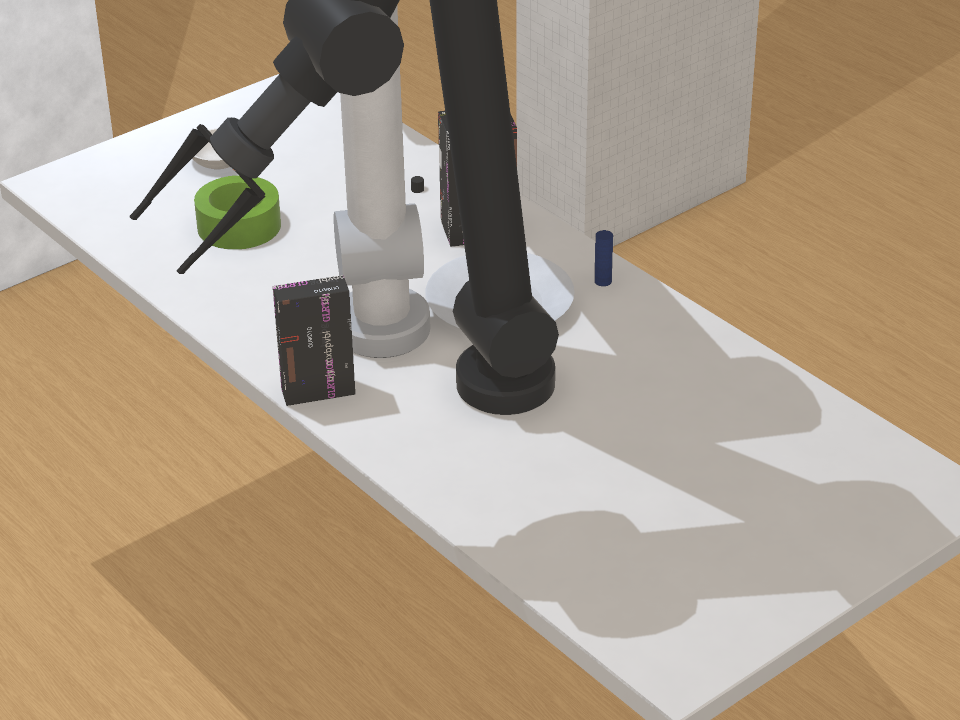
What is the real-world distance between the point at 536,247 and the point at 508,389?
14.53 inches

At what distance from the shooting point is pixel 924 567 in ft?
7.578

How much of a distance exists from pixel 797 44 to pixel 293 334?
8.954 ft

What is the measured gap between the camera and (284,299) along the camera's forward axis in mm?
2451

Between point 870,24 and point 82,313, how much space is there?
82.35 inches

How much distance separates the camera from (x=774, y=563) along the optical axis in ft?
7.545

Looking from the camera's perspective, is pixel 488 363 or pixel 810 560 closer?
pixel 810 560

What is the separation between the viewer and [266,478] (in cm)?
364.6

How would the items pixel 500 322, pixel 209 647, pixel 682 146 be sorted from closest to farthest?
pixel 500 322 < pixel 209 647 < pixel 682 146

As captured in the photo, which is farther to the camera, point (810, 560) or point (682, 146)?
point (682, 146)

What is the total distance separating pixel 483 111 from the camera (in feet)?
7.476

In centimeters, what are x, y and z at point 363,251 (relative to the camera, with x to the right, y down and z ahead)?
(-14.3, -13.3, 253.6)

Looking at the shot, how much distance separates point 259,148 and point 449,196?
24.78 inches

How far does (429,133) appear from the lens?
4607 mm

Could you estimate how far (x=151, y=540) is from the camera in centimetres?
351.7

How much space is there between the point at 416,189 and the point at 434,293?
0.277 meters

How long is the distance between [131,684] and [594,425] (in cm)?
109.7

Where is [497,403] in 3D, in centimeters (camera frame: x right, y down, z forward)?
(2.1, 5.3, 250.7)

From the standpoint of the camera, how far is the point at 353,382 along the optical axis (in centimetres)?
254.5

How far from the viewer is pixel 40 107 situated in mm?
3981

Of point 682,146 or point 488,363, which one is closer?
point 488,363

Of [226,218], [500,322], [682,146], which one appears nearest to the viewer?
[226,218]

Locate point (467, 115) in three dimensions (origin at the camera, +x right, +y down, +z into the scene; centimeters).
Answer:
(-1.4, -27.0, 228.3)
